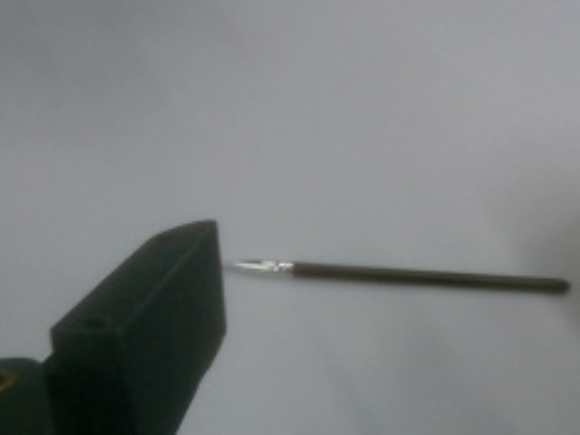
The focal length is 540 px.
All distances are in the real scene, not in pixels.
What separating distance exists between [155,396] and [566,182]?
0.233m

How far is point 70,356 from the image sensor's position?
0.224ft

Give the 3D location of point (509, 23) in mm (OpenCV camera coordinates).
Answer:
(136, -121, 318)

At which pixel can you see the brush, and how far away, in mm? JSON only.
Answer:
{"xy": [416, 277], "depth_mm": 222}

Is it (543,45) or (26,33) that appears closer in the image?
(543,45)

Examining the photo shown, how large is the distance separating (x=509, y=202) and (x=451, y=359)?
0.084m

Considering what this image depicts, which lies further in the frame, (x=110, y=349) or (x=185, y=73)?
(x=185, y=73)

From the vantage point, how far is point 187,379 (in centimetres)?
8.4

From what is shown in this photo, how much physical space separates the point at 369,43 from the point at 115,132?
14.8 cm

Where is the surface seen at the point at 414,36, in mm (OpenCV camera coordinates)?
(75, -109, 314)

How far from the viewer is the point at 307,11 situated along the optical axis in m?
0.332

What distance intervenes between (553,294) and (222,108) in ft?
0.607

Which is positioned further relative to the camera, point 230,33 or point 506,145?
point 230,33

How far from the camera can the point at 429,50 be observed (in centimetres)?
30.6

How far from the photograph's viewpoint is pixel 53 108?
293 millimetres

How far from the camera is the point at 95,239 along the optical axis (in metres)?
0.246

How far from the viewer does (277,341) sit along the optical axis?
0.699 feet

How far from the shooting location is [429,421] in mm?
191
